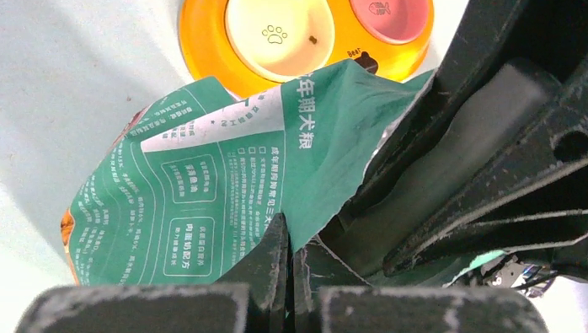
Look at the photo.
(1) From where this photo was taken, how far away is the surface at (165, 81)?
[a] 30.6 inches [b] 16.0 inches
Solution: b
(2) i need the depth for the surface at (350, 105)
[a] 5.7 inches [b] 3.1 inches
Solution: a
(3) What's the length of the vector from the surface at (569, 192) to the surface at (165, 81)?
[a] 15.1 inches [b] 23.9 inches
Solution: a
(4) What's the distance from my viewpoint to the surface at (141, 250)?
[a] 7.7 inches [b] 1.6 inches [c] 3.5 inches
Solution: a
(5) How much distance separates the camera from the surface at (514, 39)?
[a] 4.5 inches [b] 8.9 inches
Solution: a
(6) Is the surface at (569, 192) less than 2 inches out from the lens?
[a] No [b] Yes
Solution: a
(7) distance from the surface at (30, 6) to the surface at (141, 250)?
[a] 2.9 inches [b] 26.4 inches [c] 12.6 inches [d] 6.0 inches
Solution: c
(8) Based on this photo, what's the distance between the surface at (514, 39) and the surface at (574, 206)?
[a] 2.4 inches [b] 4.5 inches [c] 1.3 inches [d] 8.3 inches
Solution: a
